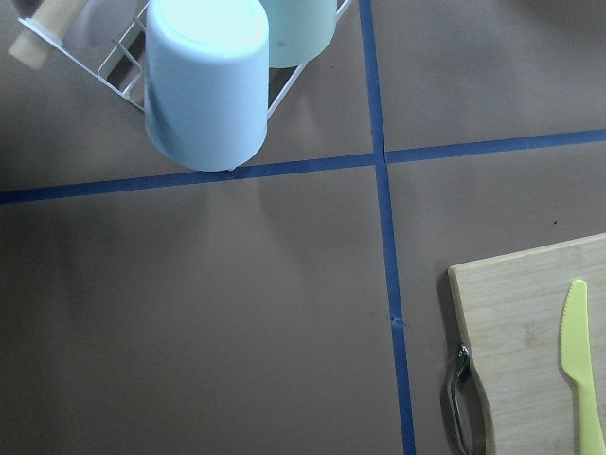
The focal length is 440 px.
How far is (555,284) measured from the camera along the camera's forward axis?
1.137ft

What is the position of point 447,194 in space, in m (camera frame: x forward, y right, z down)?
(0.360, 0.118, -0.029)

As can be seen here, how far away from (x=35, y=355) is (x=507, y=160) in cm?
41.8

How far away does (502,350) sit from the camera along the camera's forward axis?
34.7 centimetres

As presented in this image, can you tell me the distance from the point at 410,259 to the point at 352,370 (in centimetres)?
10.2

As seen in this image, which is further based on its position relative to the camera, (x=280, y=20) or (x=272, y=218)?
(x=272, y=218)

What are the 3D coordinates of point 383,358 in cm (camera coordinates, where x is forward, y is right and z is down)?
(36.0, 6.6, 10.5)

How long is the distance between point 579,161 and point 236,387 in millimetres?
336

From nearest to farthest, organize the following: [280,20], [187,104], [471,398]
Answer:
[187,104], [280,20], [471,398]

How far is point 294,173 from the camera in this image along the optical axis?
361 mm

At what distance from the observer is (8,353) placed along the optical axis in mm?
361

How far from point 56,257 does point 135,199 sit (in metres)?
0.08

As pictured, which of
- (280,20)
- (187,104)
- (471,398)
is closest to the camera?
(187,104)

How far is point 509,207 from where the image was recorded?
0.36 m

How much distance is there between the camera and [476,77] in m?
0.36

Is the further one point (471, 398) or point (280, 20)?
point (471, 398)

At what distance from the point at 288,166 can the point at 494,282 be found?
189 millimetres

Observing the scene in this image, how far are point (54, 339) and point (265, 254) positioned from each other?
18.7 centimetres

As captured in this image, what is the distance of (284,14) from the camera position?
241 millimetres

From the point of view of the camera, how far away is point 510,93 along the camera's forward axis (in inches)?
14.17

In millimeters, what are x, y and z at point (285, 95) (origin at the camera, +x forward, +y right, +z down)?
(362, -15, -111)

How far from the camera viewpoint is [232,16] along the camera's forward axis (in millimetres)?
209

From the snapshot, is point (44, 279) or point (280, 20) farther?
point (44, 279)
